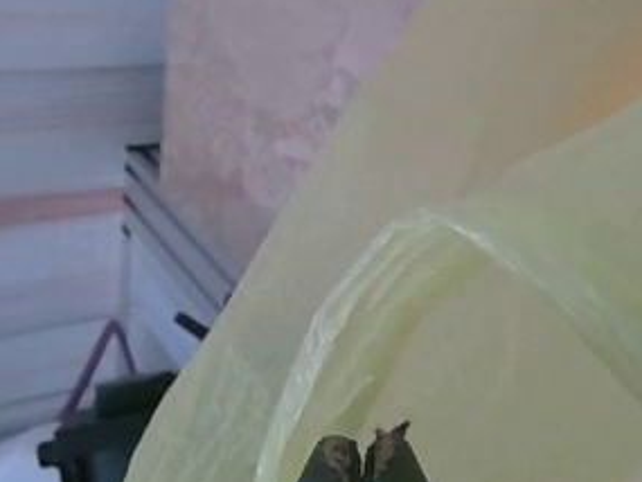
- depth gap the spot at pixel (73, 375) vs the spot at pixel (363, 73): 407mm.
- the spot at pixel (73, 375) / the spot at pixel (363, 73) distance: 524mm.
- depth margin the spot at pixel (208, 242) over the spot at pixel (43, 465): 202mm.
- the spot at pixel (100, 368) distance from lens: 859mm.
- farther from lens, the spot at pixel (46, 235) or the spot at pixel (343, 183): The spot at pixel (46, 235).
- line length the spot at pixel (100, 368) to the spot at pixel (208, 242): 275mm.
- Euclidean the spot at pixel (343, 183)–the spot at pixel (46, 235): 409mm.
